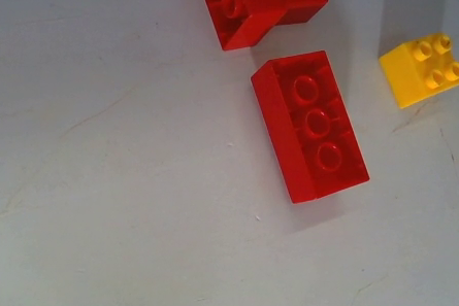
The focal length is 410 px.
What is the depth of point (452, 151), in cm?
23.5
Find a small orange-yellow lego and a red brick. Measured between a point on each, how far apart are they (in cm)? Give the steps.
Small orange-yellow lego: at (423, 69), depth ≈ 21.2 cm
Red brick: at (308, 124), depth ≈ 17.9 cm
Offset in the image plane ≈ 7.7 cm
Depth offset = 21.2 - 17.9 = 3.3 cm
Total distance = √(offset in the image plane² + depth offset²) = √(7.7² + 3.3²) = 8.4 cm
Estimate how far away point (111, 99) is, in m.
0.173
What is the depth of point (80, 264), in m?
0.157
